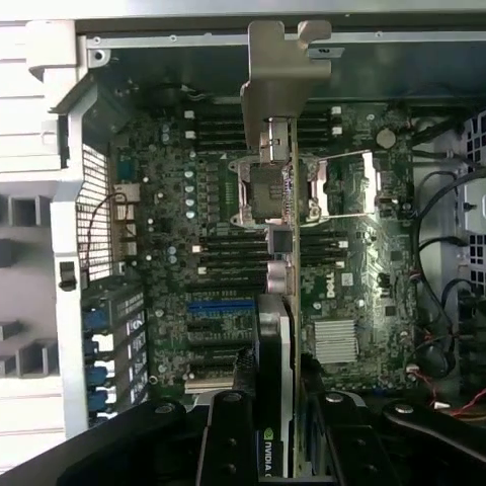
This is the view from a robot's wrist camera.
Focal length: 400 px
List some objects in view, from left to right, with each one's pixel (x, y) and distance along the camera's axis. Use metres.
- green motherboard: [200, 256]; 0.410 m
- silver heatsink: [336, 342]; 0.415 m

